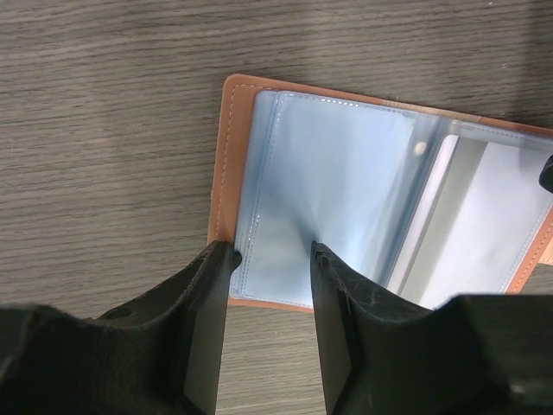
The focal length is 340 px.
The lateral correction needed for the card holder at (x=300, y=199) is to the right.
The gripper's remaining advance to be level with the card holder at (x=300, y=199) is 0.011 m.
